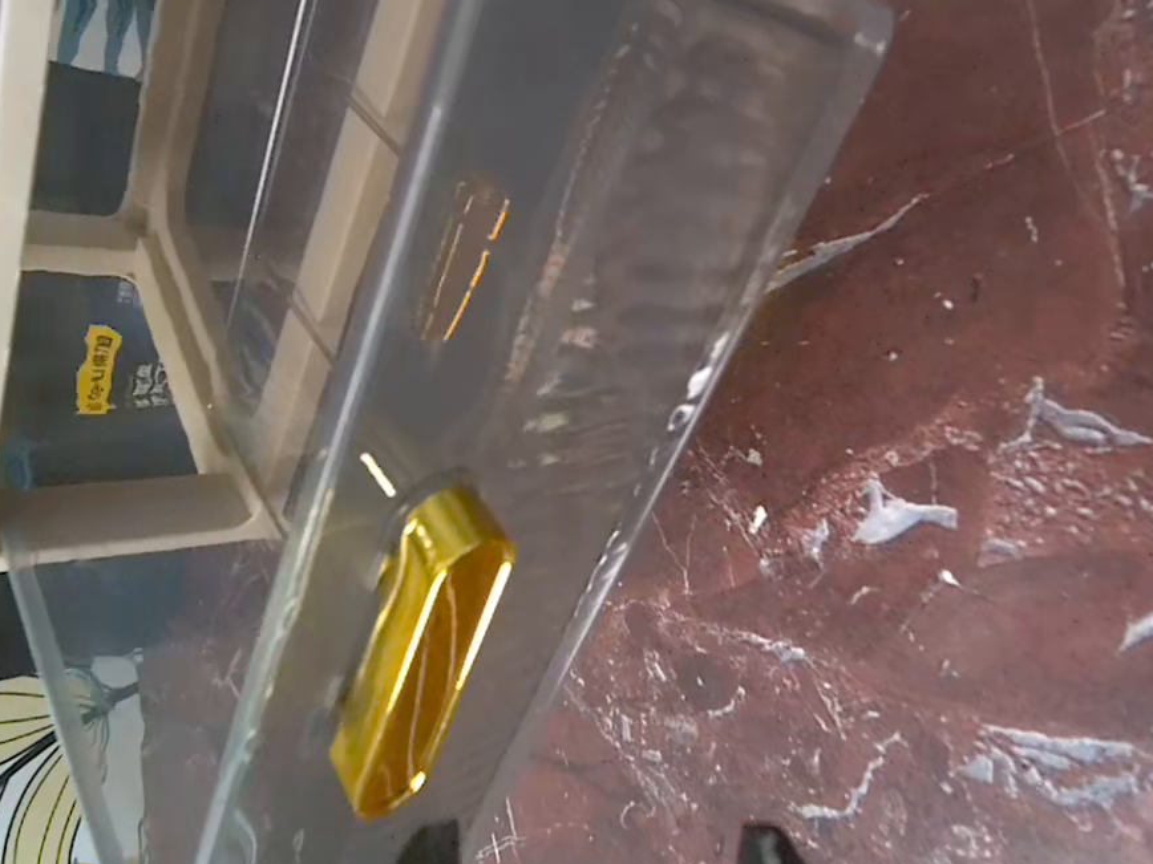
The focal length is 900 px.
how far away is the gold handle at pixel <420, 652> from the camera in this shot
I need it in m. 0.12 m.
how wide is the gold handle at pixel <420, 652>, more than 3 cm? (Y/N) N.
